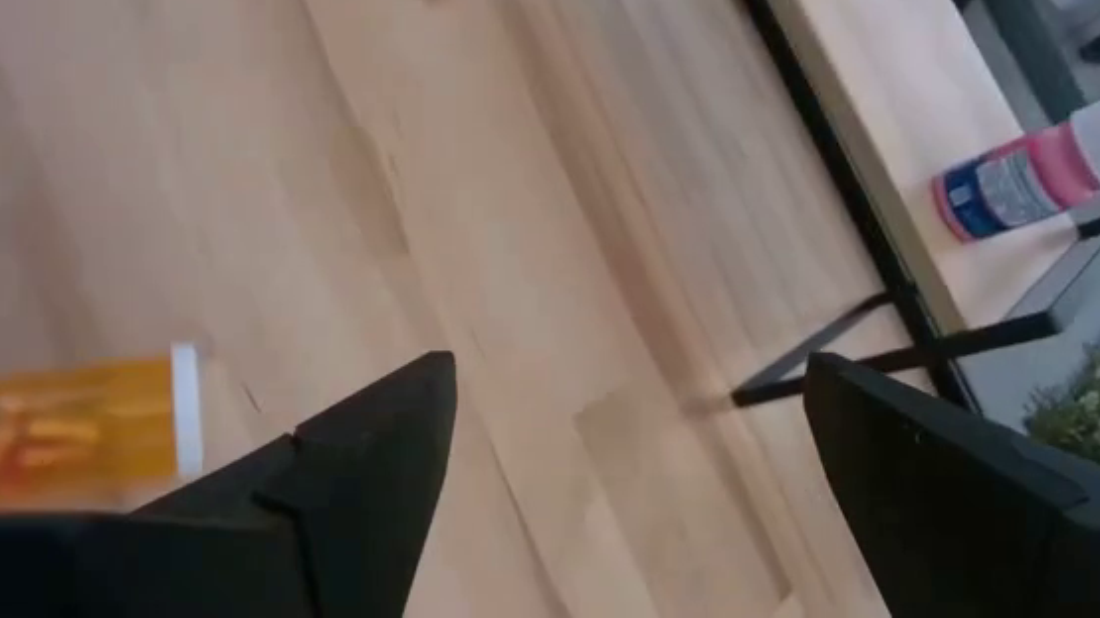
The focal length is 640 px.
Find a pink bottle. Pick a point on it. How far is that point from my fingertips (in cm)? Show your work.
Where the fingertips would meet: at (639, 374), depth ≈ 10.9 cm
Pink bottle: at (1095, 155), depth ≈ 25.6 cm
Ahead = object depth - fingertip depth = 25.6 - 10.9 = 14.7 cm
Right of the fingertips ≈ 19.9 cm
Down from the fingertips ≈ -6.3 cm
Distance = √(ahead² + right² + down²) = √(14.7² + 19.9² + (-6.3)²) = 25.5 cm
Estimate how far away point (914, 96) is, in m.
0.333
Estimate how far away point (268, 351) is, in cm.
25.7
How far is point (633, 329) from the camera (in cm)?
36.8
